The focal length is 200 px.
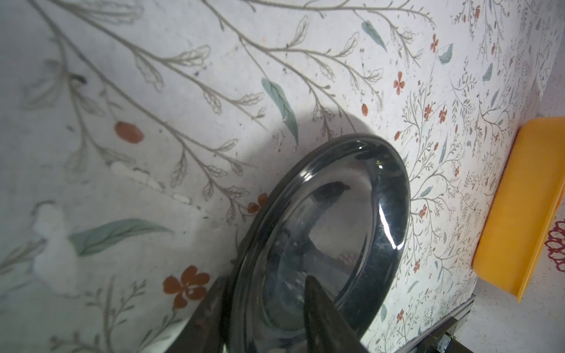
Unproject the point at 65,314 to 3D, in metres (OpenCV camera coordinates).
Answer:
(-0.067, 0.044, 0.066)

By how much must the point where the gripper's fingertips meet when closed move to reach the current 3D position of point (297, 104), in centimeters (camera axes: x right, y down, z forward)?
(1.7, -8.4, 0.4)

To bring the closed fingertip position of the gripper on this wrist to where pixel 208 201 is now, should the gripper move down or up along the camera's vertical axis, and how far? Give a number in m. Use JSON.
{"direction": "up", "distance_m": 0.040}

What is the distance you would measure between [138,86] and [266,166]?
0.188 feet

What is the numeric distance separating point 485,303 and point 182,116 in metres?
0.86

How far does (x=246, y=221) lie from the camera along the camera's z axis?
0.317 feet

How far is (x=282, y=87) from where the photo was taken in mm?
92

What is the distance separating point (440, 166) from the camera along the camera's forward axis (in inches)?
8.54

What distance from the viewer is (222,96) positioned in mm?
79

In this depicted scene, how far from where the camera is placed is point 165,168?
0.07 metres

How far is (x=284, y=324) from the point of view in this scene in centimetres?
11.4

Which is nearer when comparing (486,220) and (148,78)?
(148,78)

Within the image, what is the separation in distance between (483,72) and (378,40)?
21.3cm

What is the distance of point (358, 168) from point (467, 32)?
192mm

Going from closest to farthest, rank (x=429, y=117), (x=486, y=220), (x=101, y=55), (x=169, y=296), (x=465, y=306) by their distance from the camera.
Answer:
(x=101, y=55) → (x=169, y=296) → (x=429, y=117) → (x=486, y=220) → (x=465, y=306)

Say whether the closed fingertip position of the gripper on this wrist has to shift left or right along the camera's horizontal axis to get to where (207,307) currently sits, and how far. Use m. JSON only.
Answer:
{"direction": "left", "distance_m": 0.020}

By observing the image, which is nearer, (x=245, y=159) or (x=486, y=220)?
(x=245, y=159)

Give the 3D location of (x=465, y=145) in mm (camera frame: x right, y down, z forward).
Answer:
(253, -35, 249)

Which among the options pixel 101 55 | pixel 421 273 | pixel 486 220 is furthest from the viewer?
pixel 486 220

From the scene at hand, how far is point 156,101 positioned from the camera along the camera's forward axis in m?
0.07

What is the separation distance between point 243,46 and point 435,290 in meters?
0.43

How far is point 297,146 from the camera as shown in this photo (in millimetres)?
104

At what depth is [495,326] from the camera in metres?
0.52

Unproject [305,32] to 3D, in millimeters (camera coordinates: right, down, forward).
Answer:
(19, -63, 92)

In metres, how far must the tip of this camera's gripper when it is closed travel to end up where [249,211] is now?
0.04

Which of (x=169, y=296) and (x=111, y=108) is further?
(x=169, y=296)
